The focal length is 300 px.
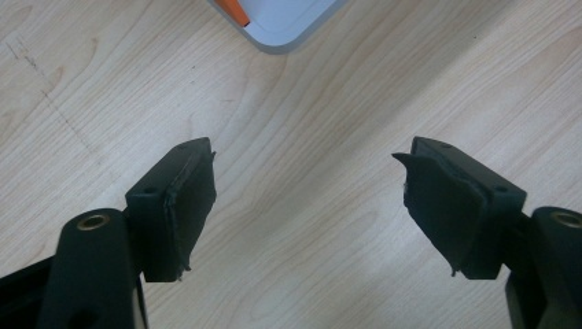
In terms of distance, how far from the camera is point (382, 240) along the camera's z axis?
7.48 inches

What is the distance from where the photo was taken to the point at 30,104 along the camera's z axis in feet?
0.718

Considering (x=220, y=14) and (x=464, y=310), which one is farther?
(x=220, y=14)

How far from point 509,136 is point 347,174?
10.8cm

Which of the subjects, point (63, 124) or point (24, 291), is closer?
point (24, 291)

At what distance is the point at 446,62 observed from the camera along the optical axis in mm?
201

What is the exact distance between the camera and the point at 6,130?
8.57 inches

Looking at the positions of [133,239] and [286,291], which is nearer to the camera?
[133,239]

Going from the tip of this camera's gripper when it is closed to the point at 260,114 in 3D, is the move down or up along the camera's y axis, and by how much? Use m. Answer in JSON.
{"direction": "up", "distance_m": 0.030}

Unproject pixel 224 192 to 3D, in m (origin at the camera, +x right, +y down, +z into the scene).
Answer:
(-0.045, 0.019, 0.201)

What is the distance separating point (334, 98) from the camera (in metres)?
0.203

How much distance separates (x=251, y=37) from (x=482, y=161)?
0.172 metres

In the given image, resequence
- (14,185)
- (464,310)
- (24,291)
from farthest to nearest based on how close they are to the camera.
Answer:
(14,185)
(464,310)
(24,291)

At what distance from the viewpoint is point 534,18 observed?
200 mm

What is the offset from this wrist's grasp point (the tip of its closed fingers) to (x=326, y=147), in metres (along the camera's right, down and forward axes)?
(0.019, -0.007, 0.092)

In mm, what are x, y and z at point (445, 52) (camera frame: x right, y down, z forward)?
(105, -76, 202)

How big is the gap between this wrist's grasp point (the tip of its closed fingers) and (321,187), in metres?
0.092

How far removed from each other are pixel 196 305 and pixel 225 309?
19 millimetres

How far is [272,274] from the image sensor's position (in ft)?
0.630

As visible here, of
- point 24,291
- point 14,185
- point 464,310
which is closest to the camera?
point 24,291

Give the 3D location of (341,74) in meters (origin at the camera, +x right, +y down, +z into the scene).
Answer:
(0.034, -0.062, 0.205)

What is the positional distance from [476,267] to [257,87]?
17.0cm

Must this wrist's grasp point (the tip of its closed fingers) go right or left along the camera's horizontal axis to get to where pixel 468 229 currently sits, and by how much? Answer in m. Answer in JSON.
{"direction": "right", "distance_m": 0.041}

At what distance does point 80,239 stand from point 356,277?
0.529 ft

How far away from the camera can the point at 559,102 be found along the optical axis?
192 millimetres

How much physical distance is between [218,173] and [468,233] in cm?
15.8

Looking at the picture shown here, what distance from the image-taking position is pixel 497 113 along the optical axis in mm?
194
